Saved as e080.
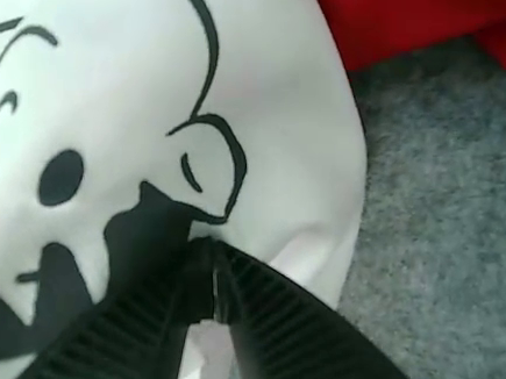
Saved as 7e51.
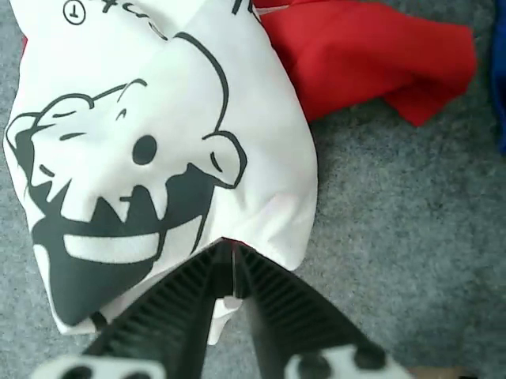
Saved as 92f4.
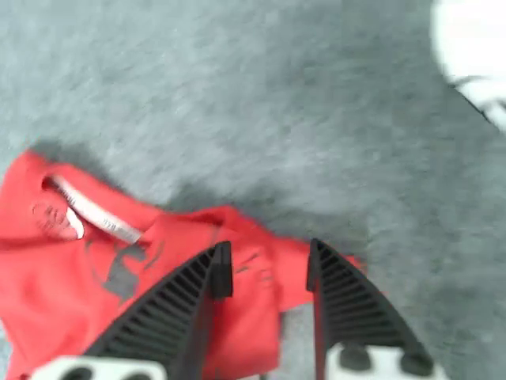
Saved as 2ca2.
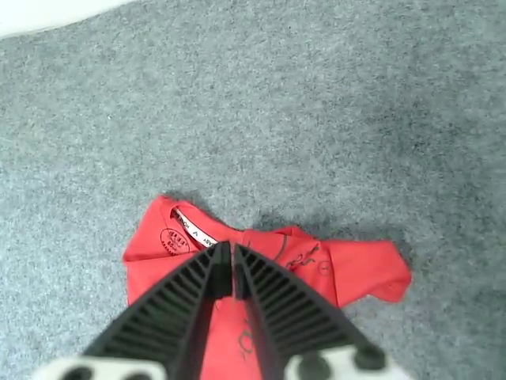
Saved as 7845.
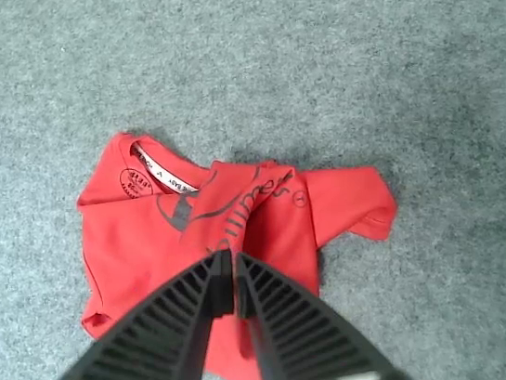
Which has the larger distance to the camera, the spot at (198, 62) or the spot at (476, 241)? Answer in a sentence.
The more distant is the spot at (198, 62).
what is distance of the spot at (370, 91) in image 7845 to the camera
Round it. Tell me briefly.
About 0.31 m from the camera.
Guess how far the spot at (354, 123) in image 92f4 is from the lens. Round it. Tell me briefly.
Close to 0.21 m.
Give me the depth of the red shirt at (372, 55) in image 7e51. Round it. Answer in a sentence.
Its depth is about 0.16 m.
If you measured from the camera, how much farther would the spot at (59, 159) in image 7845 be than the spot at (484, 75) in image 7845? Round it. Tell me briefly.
0.09 m, approximately.
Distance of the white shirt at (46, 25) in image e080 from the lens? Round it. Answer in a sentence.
That's 0.10 m.
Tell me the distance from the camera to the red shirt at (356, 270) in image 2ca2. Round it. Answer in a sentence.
I'd estimate 0.27 m.
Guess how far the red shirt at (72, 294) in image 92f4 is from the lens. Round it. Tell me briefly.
About 0.22 m.
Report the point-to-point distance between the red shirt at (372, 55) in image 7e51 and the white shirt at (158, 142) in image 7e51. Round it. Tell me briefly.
Estimated: 0.10 m.
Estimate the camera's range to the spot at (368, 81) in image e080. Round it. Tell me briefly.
Approximately 0.17 m.
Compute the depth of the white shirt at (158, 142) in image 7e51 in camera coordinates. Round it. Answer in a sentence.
I'd estimate 0.13 m.
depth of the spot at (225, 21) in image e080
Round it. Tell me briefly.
Looks like 0.11 m.
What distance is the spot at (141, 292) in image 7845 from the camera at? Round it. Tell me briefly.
About 0.32 m.
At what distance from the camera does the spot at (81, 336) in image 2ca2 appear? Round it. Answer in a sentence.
The spot at (81, 336) in image 2ca2 sits about 0.35 m away.
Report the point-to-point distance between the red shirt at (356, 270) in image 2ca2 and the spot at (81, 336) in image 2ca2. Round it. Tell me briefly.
About 0.27 m.
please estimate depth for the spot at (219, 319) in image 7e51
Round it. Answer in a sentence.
Its depth is about 0.22 m.
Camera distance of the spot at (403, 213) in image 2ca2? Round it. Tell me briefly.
0.29 m, roughly.
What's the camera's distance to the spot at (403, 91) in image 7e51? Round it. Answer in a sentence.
Its depth is about 0.19 m.
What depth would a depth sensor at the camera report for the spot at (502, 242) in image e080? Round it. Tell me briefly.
Looks like 0.19 m.
